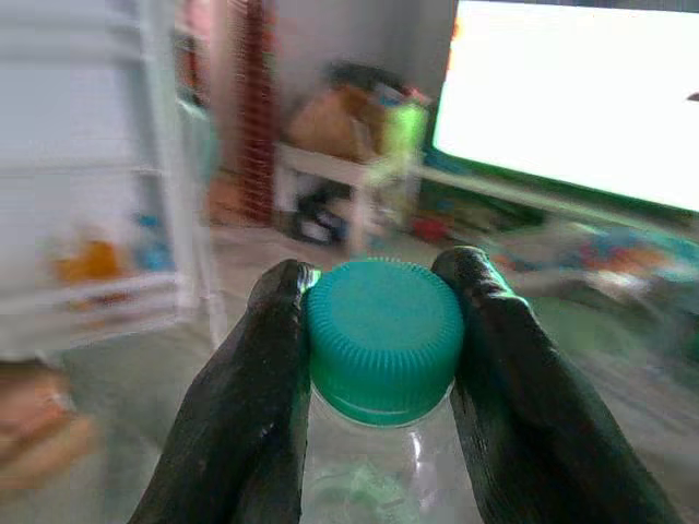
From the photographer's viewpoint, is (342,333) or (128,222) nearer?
(342,333)

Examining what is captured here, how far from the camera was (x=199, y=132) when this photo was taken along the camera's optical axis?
3.396ft

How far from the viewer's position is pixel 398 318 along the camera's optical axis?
0.080 m

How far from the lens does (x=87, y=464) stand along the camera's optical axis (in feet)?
3.081

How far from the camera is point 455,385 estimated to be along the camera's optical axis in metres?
0.085

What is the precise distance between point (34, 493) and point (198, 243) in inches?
23.37

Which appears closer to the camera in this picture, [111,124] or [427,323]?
[427,323]

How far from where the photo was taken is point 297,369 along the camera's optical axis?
0.065 m

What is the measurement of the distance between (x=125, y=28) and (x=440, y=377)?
2.844 feet

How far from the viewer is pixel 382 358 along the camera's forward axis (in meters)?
0.073

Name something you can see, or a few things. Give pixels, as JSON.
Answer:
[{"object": "clear bottle", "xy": [377, 471]}]

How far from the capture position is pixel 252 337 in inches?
2.70

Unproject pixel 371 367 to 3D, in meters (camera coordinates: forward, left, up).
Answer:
(0.073, -0.004, -0.018)

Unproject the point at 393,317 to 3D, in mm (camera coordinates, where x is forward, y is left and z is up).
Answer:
(81, -8, -11)

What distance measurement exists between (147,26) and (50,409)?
0.789 m

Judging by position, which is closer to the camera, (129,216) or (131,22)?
(131,22)

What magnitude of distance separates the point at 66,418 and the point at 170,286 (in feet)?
1.241

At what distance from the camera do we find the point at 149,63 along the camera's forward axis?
766mm
